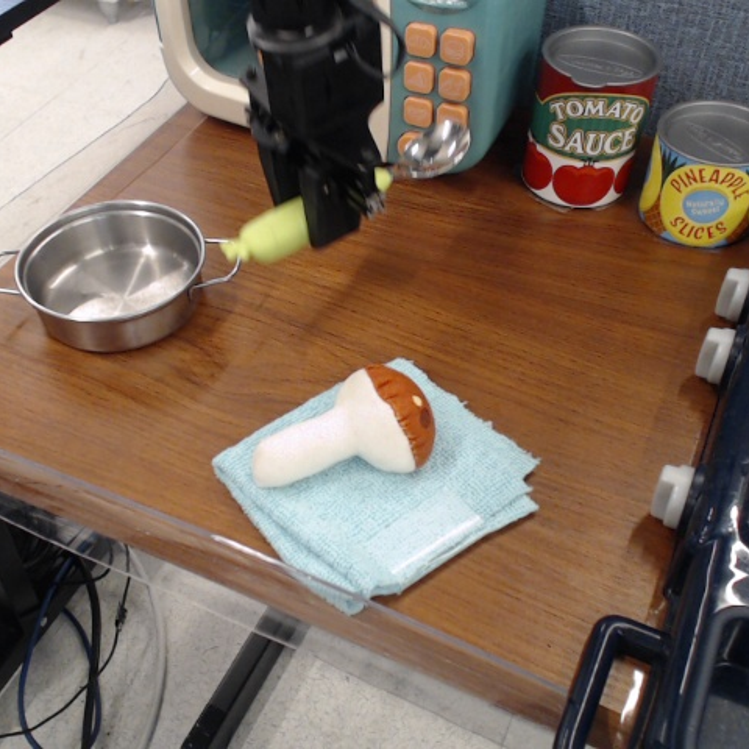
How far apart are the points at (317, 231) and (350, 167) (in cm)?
3.8
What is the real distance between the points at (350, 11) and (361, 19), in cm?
0.7
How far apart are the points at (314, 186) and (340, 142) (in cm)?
2.5
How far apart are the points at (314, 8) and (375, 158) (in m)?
0.065
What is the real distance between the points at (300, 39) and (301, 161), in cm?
7.1
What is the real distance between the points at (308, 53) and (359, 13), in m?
0.031
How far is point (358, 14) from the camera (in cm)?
40.8
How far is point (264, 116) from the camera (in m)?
0.472
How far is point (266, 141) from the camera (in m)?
0.455
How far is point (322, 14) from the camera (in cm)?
39.6
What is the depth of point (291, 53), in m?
0.394
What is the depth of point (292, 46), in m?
0.391
